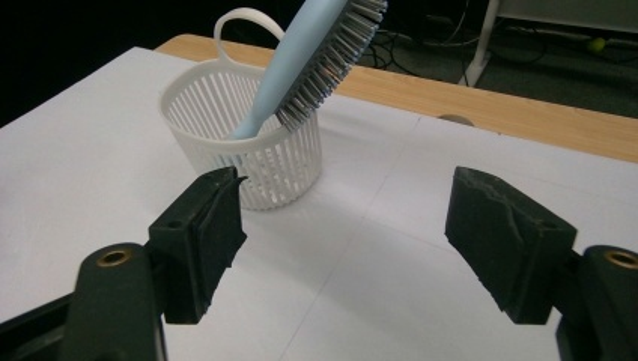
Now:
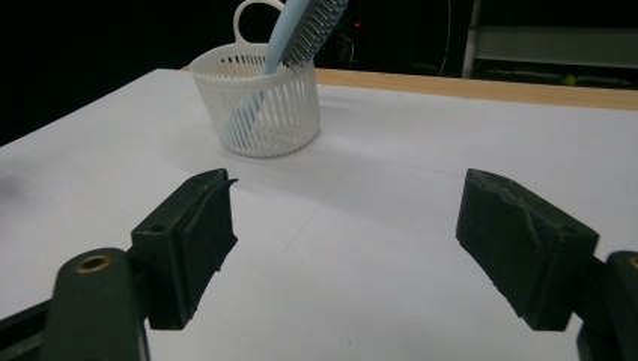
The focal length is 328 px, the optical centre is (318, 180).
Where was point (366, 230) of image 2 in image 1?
[372, 345]
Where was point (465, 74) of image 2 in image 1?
[484, 34]
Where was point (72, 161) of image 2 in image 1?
[33, 188]
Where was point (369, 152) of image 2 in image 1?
[379, 214]
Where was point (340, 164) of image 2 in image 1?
[344, 230]
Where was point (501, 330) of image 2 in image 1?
out of view
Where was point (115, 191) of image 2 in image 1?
[80, 243]
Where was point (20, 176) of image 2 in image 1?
out of view
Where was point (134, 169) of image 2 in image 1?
[103, 209]
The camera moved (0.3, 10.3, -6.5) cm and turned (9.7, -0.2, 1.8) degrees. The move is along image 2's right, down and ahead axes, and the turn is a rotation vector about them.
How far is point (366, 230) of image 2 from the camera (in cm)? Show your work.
In image 1: (372, 345)
Lens distortion: small
Corrected for the turn = (372, 345) rotated by (-9.7, 0.2, -1.8) degrees = (386, 420)
Shift in y = 420 − 230 = 190 px
Pixels from centre = 420 − 180 = 240 px
Depth = (focal length × move down − pixels from centre × move ahead) ÷ shift = (328 × 10.3 − 240 × (-6.5)) ÷ 190 = (3378.4 − (-1560)) ÷ 190 = 4938.4 ÷ 190 = 26.0 cm
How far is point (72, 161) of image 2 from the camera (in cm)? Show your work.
In image 1: (33, 188)
Lens distortion: small
Corrected for the turn = (33, 188) rotated by (-9.7, 0.2, -1.8) degrees = (30, 253)
Shift in y = 253 − 161 = 92 px
Pixels from centre = 253 − 180 = 73 px
Depth = (focal length × move down − pixels from centre × move ahead) ÷ shift = (328 × 10.3 − 73 × (-6.5)) ÷ 92 = (3378.4 − (-474.5)) ÷ 92 = 3852.9 ÷ 92 = 41.9 cm
